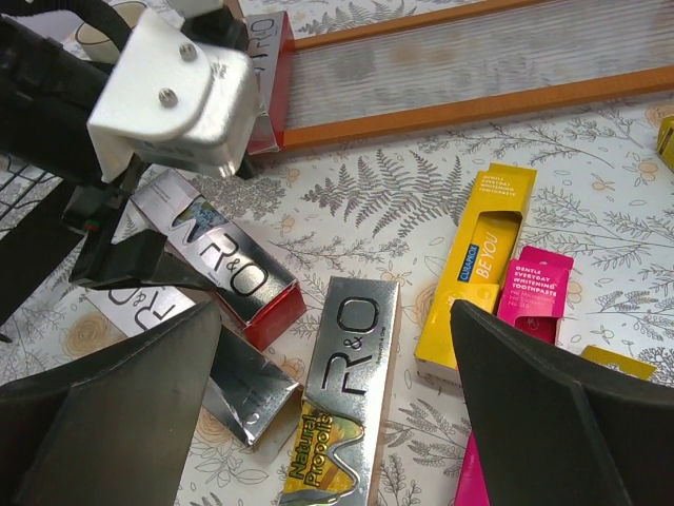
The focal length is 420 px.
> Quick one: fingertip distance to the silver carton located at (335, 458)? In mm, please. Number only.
111
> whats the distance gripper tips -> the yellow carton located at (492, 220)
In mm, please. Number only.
191
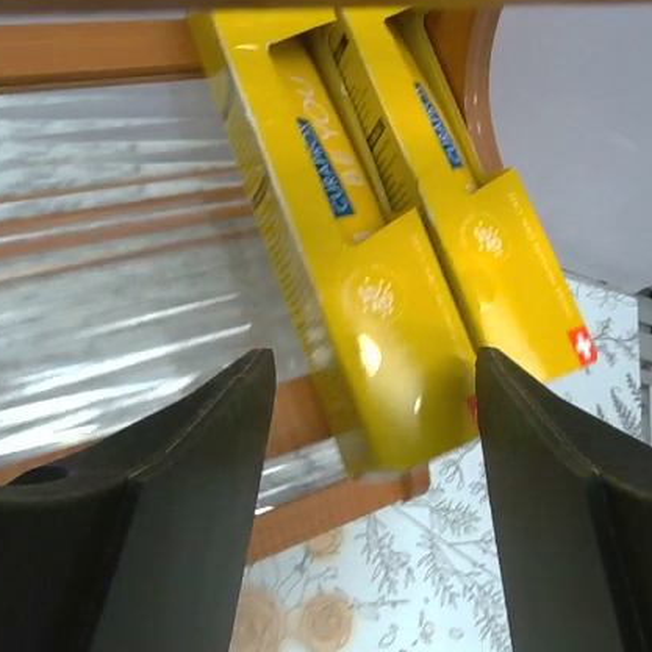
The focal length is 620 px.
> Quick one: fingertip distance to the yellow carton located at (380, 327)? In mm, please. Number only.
9
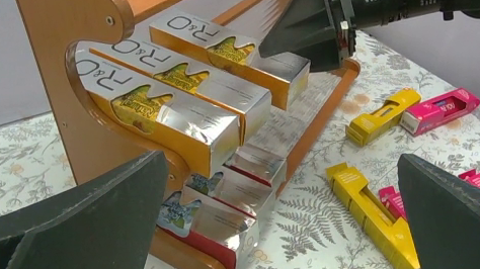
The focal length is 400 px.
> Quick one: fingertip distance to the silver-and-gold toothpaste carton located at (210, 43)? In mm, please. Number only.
309
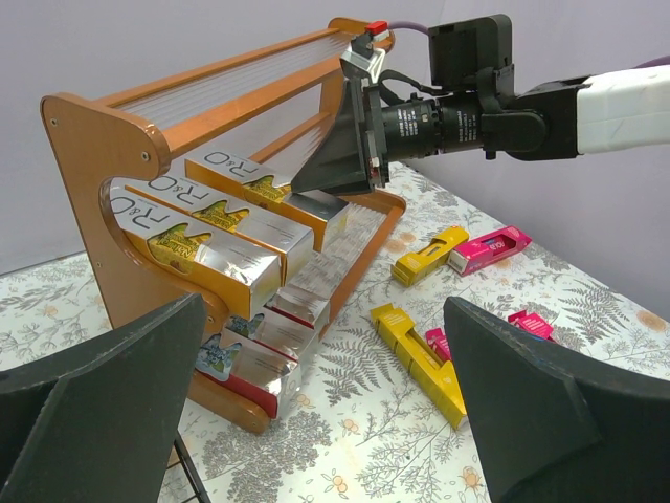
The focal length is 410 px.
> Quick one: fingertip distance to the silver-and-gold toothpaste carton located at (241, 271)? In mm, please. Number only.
184
